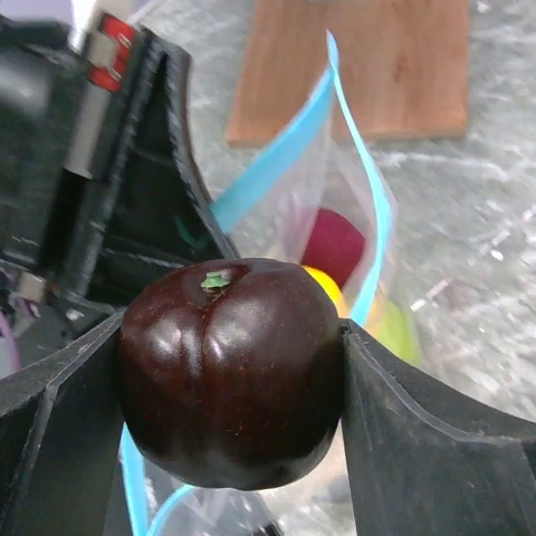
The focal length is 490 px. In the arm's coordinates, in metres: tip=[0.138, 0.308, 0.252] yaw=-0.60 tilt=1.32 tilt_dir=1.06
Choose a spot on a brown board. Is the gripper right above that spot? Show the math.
Brown board: pixel (400, 36)
Going straight down, the gripper lands at: (234, 326)
Gap right in the picture ≈ 0.075 m
Gap up in the picture ≈ 0.348 m
Picture right, in the arm's axes = (cos(yaw), sin(yaw)) = (cos(-0.60), sin(-0.60)) = (0.825, -0.565)
Picture up, in the arm's axes = (-sin(yaw), cos(yaw)) = (0.565, 0.825)
Move = gap right * picture right + gap up * picture up = 0.075 * (0.825, -0.565) + 0.348 * (0.565, 0.825) = (0.258, 0.245) m
New position = tip + move = (0.138, 0.308) + (0.258, 0.245) = (0.396, 0.553) m
Distance to move = sqrt(0.258^2 + 0.245^2) = 0.356 m
Lined up (within 0.02 m)? 0.356 >= 0.02, so no
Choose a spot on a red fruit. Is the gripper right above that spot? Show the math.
Red fruit: pixel (229, 357)
Going straight down, the gripper lands at: (234, 326)
Gap right in the picture ≈ 0.012 m
Gap up in the picture ≈ -0.019 m
Picture right, in the arm's axes = (cos(yaw), sin(yaw)) = (cos(-0.60), sin(-0.60)) = (0.825, -0.565)
Picture up, in the arm's axes = (-sin(yaw), cos(yaw)) = (0.565, 0.825)
Move = gap right * picture right + gap up * picture up = 0.012 * (0.825, -0.565) + (-0.019) * (0.565, 0.825) = (-0.001, -0.022) m
New position = tip + move = (0.138, 0.308) + (-0.001, -0.022) = (0.137, 0.286) m
Distance to move = sqrt((-0.001)^2 + (-0.022)^2) = 0.022 m
Lined up (within 0.02 m)? 0.022 >= 0.02, so no
